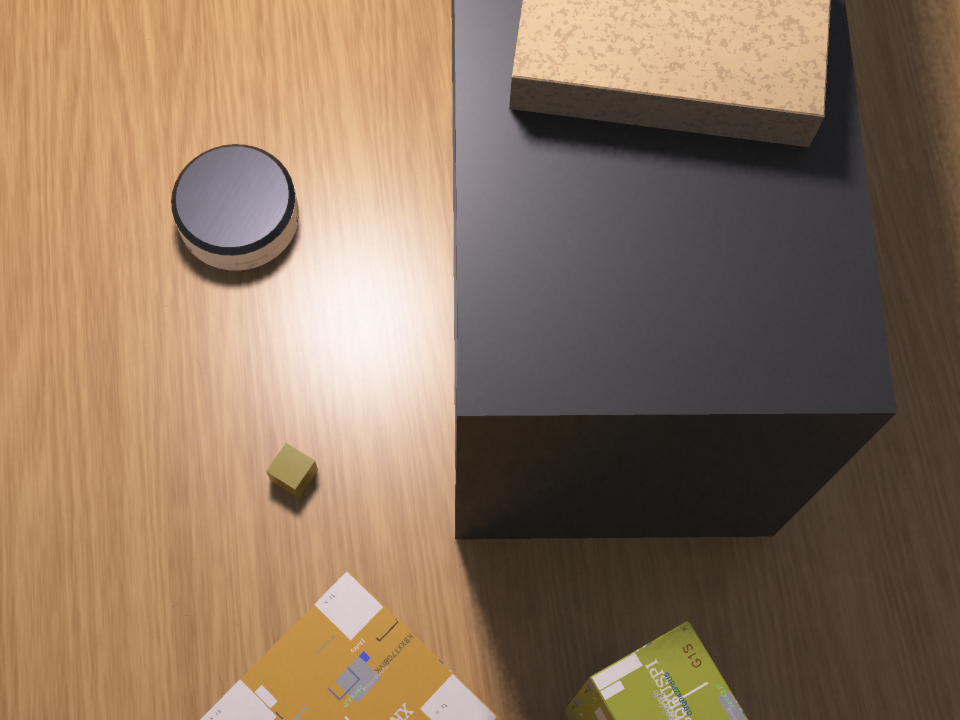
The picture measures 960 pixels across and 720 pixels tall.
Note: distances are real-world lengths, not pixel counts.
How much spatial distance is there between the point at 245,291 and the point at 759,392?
427 mm

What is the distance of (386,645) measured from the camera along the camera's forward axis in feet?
2.79

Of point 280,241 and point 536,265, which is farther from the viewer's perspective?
point 280,241

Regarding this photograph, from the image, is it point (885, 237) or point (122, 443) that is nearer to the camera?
point (122, 443)

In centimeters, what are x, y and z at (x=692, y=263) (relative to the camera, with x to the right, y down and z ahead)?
(10.5, -4.8, 68.2)

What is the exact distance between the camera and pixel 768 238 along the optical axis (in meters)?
0.69

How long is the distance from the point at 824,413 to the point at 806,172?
0.13 m

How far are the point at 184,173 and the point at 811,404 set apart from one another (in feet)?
1.60

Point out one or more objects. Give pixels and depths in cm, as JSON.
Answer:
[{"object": "can", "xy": [235, 207], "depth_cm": 94.3}]

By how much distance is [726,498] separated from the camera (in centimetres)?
81.0

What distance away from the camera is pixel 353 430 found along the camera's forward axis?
927 millimetres

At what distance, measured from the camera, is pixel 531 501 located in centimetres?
81.0

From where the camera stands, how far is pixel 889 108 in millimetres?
1020

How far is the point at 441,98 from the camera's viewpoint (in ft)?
3.33

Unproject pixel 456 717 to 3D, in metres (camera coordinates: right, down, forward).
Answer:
(-0.014, 0.217, 0.838)

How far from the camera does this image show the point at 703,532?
35.19 inches

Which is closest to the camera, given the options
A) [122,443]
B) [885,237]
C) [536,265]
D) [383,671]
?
[536,265]

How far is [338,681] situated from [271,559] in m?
0.10
